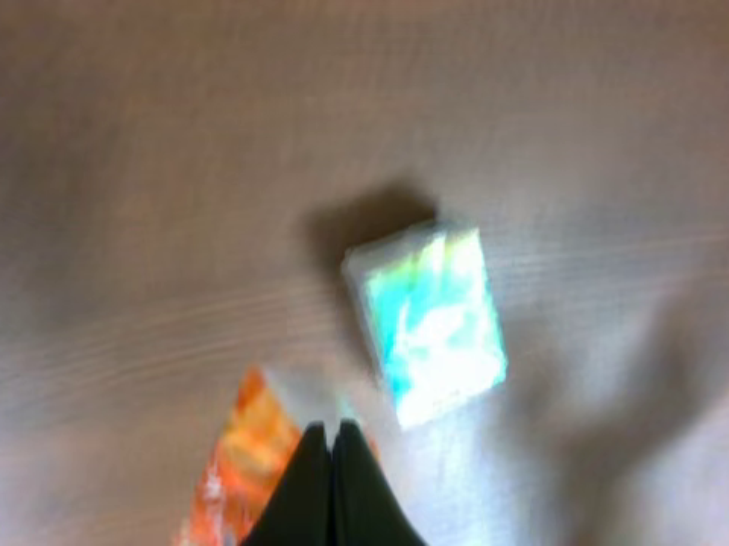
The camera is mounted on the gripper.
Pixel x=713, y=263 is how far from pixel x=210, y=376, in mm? I get 275 mm.
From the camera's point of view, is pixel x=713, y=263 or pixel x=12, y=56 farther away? Pixel x=713, y=263 is deeper.
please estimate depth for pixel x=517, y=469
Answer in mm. The depth is 286 mm.
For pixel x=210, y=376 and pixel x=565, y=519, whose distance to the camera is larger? Pixel x=565, y=519 is further away.
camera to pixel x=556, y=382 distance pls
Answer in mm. Depth: 274 mm.
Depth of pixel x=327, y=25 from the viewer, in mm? Approximately 183 mm.
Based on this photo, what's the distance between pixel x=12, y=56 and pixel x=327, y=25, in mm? The distance is about 108 mm.
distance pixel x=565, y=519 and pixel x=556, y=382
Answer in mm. Estimated: 105 mm.
